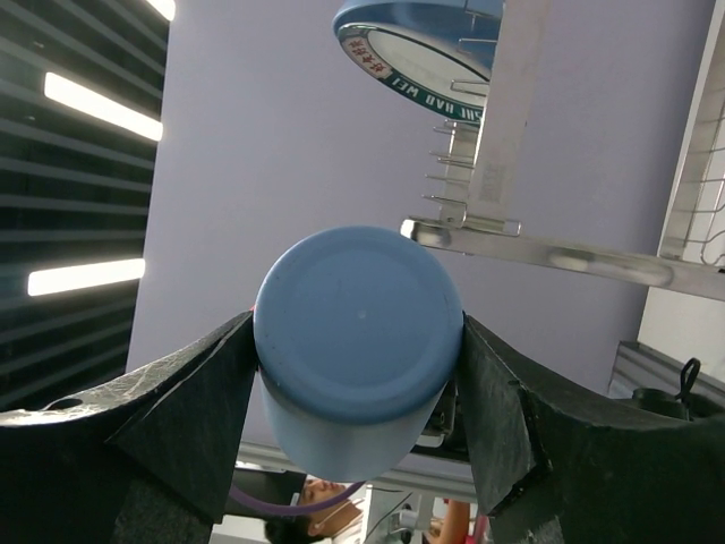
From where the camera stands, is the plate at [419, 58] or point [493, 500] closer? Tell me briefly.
Looking at the plate at [419, 58] and point [493, 500], what sits nearer the lens is point [493, 500].
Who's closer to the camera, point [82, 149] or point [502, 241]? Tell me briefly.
Looking at point [82, 149] and point [502, 241], what sits nearer the lens is point [502, 241].
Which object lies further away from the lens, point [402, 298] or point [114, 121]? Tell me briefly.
Depth comparison of point [402, 298] and point [114, 121]: the farther is point [114, 121].
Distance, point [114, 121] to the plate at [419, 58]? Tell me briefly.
The vector from point [114, 121] to the plate at [419, 58] has a length of 2.51 m.
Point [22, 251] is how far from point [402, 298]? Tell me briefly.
Taking depth into account, point [402, 298] and point [22, 251] are 2.71 m apart.
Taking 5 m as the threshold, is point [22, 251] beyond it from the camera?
No.
